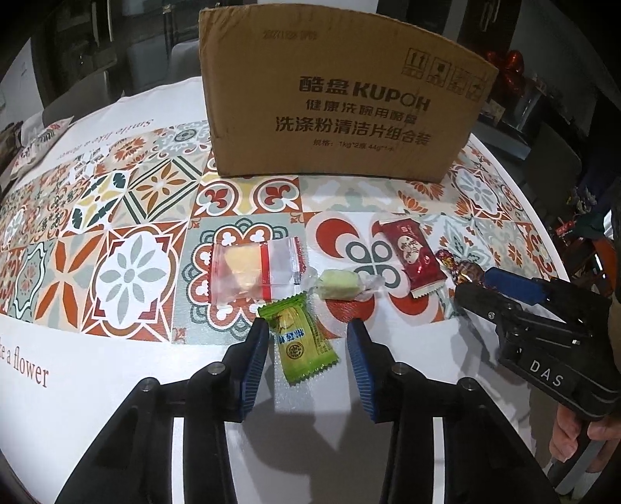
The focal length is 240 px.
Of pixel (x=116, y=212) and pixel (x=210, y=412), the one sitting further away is pixel (x=116, y=212).
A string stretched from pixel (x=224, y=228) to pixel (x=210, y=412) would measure fourteen centimetres.
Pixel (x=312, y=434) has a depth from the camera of eleven centimetres.
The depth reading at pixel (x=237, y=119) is fifteen centimetres.
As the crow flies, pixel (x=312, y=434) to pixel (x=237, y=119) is twenty-one centimetres.
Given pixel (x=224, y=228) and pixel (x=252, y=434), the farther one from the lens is pixel (x=224, y=228).
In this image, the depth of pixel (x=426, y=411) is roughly five centimetres.
